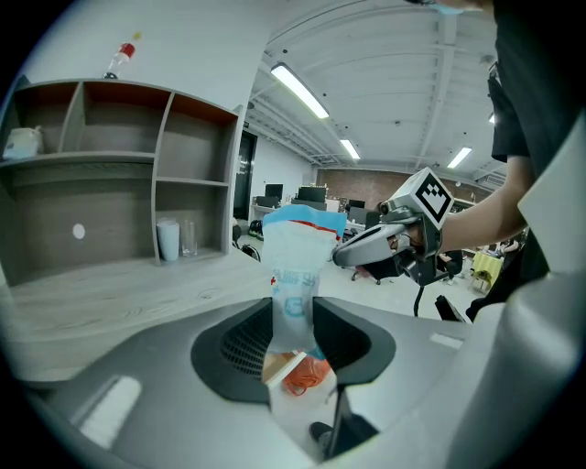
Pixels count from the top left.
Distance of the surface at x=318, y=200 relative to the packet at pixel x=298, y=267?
~100.6 inches
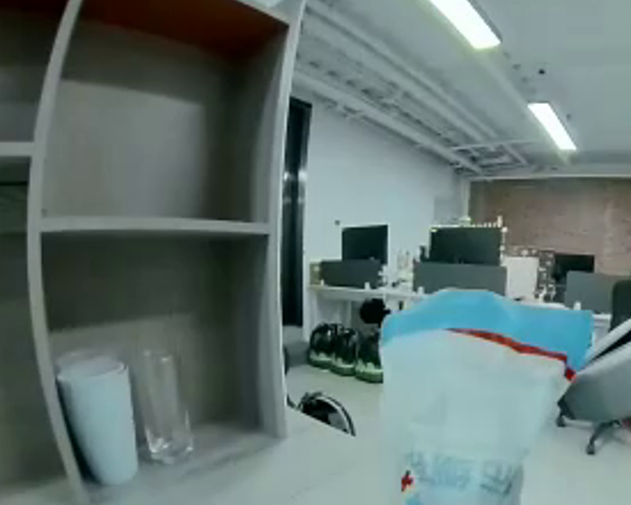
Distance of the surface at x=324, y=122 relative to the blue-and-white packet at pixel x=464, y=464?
~166.5 inches
